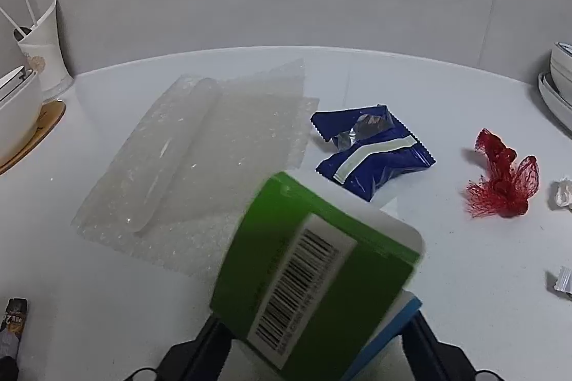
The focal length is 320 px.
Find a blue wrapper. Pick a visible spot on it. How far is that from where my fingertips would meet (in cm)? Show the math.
Where the fingertips would meet: pixel (321, 324), depth ≈ 12.9 cm
Blue wrapper: pixel (376, 146), depth ≈ 21.1 cm
Ahead = object depth - fingertip depth = 21.1 - 12.9 = 8.2 cm
Right of the fingertips ≈ 3.8 cm
Down from the fingertips ≈ -9.9 cm
Straight-line distance = sqrt(ahead^2 + right^2 + down^2) = sqrt(8.2^2 + 3.8^2 + (-9.9)^2) = 13.4 cm
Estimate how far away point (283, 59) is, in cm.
37.6
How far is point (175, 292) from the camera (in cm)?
17.8
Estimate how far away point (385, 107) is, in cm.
22.7
